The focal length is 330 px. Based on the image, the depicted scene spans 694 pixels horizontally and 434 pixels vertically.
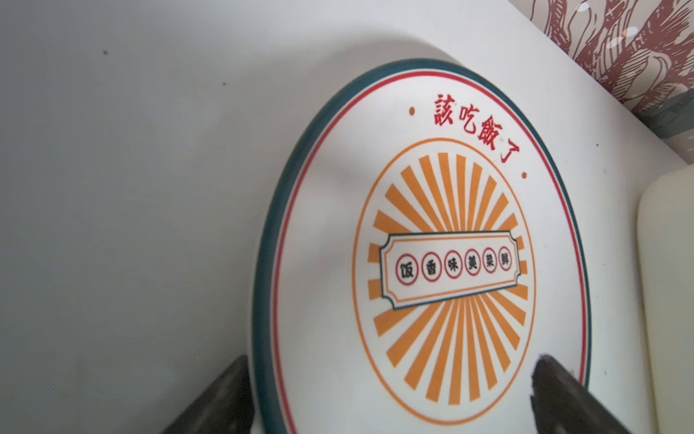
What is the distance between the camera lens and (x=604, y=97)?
268 millimetres

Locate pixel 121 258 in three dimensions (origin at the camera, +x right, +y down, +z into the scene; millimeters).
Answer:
(-57, 9, 97)

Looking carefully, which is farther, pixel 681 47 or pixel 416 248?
pixel 681 47

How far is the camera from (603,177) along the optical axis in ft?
0.799

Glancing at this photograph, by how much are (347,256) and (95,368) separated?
0.228ft

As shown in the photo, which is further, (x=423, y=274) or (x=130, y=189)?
(x=423, y=274)

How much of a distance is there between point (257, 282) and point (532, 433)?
14.9 cm

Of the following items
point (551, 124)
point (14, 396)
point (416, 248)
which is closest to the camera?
point (14, 396)

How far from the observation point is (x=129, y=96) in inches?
3.98

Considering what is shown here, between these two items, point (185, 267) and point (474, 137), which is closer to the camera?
point (185, 267)

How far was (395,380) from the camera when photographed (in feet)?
0.417

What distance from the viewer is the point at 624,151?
0.274 metres

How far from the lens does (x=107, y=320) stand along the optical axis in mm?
94

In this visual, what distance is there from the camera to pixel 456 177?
0.499 ft

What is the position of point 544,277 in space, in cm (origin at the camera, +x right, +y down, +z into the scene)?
(11.0, 3.1, 17.5)

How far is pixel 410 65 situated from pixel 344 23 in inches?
1.32

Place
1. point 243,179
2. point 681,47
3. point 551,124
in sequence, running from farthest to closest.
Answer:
point 681,47, point 551,124, point 243,179

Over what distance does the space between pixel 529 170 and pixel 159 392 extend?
18.1 cm

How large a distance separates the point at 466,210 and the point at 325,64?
8.8cm

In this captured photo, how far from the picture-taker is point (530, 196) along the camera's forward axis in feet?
0.574

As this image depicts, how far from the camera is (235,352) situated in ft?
0.355

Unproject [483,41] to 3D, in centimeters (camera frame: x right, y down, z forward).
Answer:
(8.4, -10.1, 18.8)

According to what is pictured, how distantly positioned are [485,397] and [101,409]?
0.134 m
